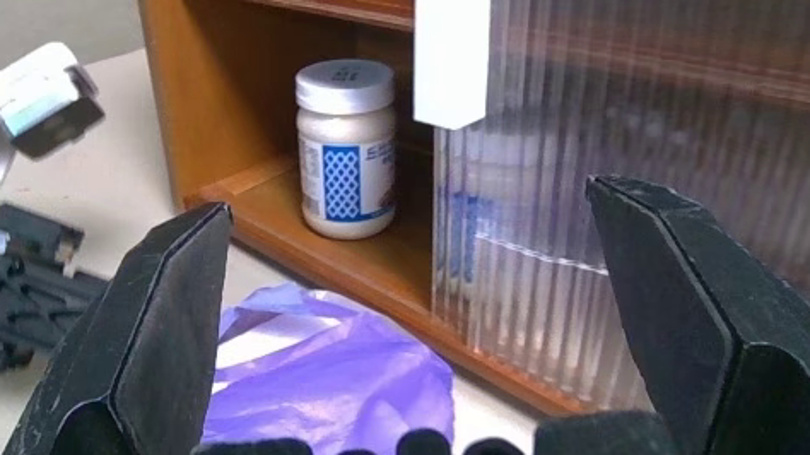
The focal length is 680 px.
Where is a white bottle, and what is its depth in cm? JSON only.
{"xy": [342, 94], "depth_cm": 33.9}
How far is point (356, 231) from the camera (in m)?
0.37
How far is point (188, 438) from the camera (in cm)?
8.3
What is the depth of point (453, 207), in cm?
27.6
